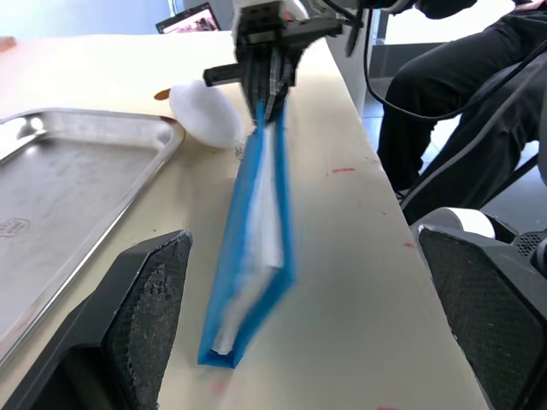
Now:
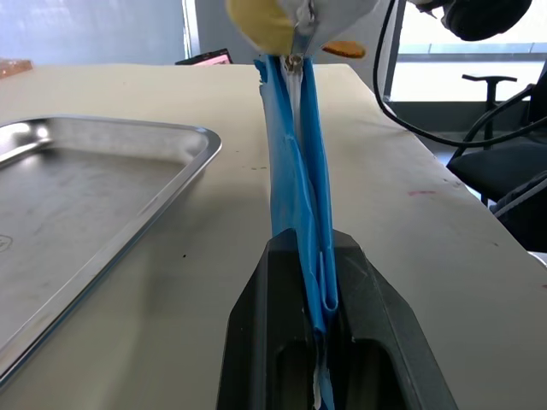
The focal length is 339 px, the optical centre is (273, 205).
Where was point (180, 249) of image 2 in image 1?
[152, 226]
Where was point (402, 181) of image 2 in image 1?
[331, 160]
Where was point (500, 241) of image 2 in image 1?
[388, 210]
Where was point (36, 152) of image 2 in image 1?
[35, 143]
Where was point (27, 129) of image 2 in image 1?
[25, 122]
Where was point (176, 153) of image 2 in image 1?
[150, 140]
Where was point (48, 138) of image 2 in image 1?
[43, 130]
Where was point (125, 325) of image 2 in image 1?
hidden
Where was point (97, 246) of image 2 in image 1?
[92, 225]
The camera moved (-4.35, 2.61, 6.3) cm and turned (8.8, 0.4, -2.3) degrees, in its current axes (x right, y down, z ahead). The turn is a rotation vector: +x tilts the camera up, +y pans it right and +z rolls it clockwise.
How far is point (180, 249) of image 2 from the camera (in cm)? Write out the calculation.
In image 1: (152, 226)
Lens distortion: small
With the camera's turn undone = (152, 226) rotated by (-8.8, -0.4, 2.3) degrees = (145, 274)
Shift in x = 145 - 180 = -35 px
Pixels from centre = 145 - 273 = -128 px
Depth = (focal length × move right - pixels from centre × move ahead) / shift = (339 × (-4.35) - (-128) × 6.3) / (-35) = (-1474.65 - (-806.4)) / (-35) = -668.25 / (-35) = 19.1 cm
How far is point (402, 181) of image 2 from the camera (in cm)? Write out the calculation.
In image 1: (331, 160)
Lens distortion: small
With the camera's turn undone = (331, 160) rotated by (-8.8, -0.4, 2.3) degrees = (329, 215)
Shift in x = 329 - 402 = -73 px
Pixels from centre = 329 - 273 = 56 px
Depth = (focal length × move right - pixels from centre × move ahead) / shift = (339 × (-4.35) - 56 × 6.3) / (-73) = (-1474.65 - 352.8) / (-73) = -1827.45 / (-73) = 25.0 cm
